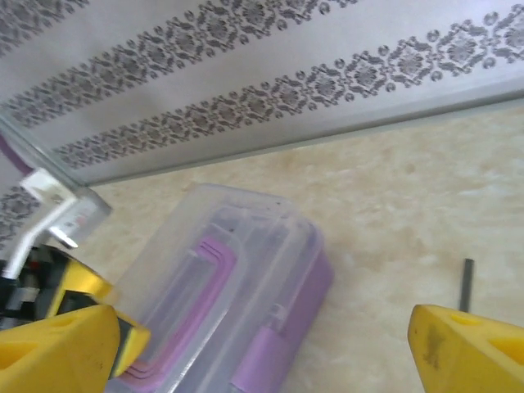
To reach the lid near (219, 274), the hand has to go left.
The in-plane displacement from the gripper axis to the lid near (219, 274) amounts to 3.6 cm to the left and 9.9 cm down.
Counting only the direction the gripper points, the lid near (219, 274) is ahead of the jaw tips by 14.4 cm.
